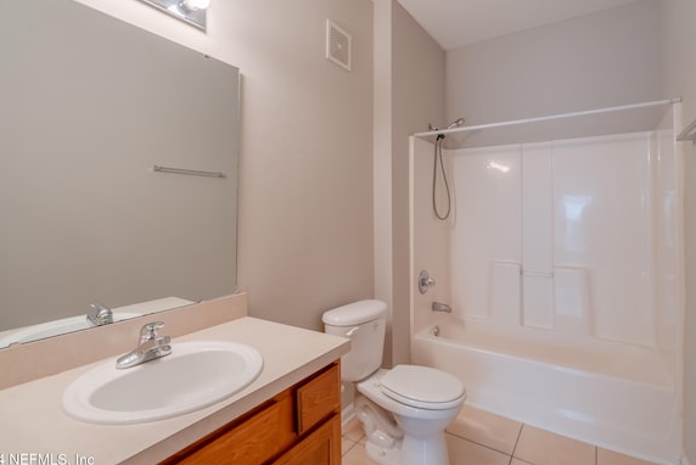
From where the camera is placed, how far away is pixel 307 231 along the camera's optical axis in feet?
5.89

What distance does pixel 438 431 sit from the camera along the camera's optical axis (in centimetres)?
162

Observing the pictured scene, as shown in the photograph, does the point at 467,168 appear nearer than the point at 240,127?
No

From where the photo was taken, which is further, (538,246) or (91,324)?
(538,246)

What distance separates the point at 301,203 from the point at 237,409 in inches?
43.1

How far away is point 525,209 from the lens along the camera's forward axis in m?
2.65

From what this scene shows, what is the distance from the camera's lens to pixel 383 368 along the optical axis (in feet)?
7.36

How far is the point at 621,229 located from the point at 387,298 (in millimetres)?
1659

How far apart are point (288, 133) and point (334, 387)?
1153mm

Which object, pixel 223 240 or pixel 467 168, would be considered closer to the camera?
pixel 223 240

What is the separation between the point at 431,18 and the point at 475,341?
2.40 metres

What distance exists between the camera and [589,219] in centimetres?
244

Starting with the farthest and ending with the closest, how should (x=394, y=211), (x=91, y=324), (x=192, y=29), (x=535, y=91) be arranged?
(x=535, y=91) → (x=394, y=211) → (x=192, y=29) → (x=91, y=324)

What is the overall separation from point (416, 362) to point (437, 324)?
1.21 feet

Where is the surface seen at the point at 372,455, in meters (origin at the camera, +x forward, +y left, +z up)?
(1.81, -0.13, -1.14)

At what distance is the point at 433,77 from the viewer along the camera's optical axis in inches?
110

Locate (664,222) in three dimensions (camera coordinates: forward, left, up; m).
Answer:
(2.02, -1.85, 0.06)

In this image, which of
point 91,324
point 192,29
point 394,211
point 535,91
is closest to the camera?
point 91,324

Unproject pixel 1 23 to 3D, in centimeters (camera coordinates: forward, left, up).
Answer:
(88, 89, 53)

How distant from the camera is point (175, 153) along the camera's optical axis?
126 cm

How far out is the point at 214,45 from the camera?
1360mm

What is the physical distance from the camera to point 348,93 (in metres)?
2.05

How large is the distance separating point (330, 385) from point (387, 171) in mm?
1445
